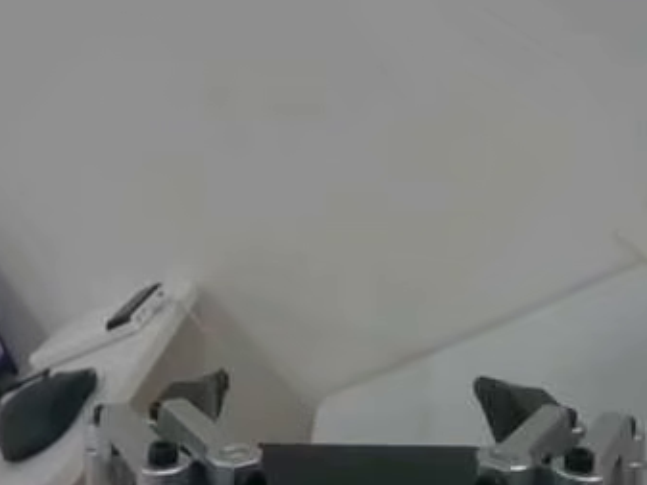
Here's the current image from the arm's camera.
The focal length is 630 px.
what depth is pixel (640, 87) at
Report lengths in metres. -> Depth: 0.625 m.
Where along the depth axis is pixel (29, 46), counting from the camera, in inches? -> Maybe 26.8 in.
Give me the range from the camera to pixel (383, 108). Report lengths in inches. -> 26.0 in.
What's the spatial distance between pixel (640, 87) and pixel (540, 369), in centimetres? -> Estimated: 29.9 cm.
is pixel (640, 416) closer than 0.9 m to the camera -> yes
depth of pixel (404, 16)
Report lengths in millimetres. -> Looks like 628 mm.
